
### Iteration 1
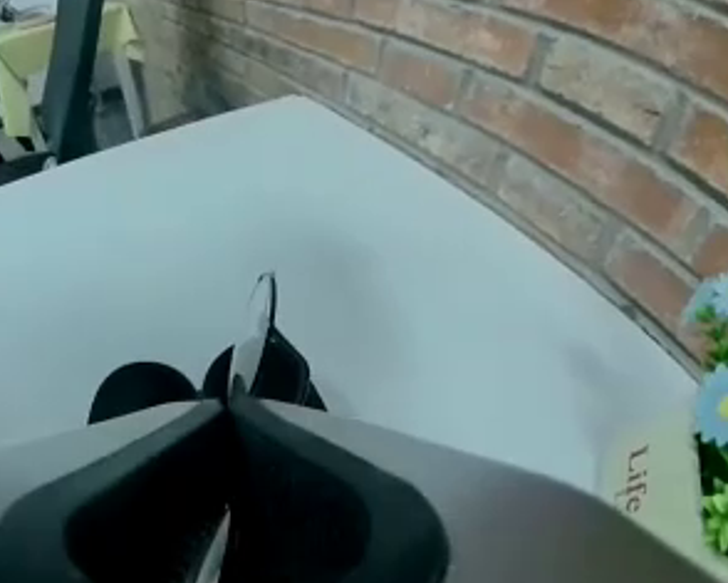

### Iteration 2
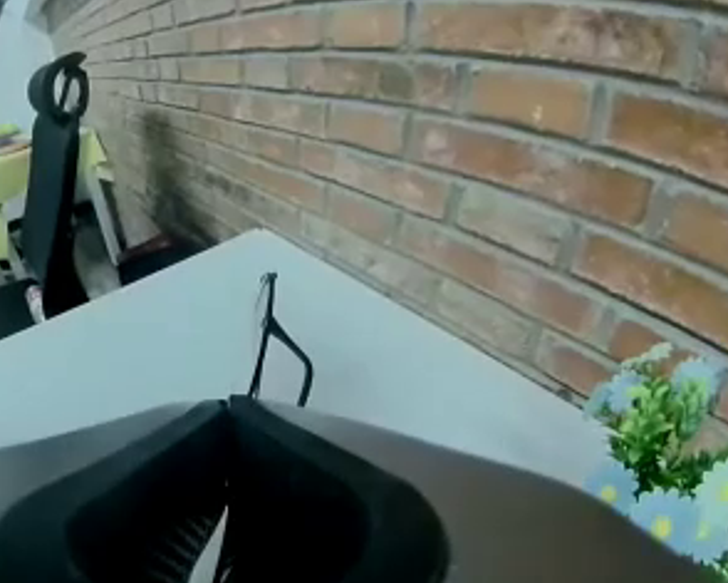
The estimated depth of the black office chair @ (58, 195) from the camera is 551 mm.
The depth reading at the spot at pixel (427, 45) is 332 mm.
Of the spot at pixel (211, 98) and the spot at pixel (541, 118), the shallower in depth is the spot at pixel (541, 118).
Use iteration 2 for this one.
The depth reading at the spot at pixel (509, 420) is 403 mm.
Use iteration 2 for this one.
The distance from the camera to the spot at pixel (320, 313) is 503 mm.
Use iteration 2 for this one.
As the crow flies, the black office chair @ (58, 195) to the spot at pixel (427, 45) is 706 mm.
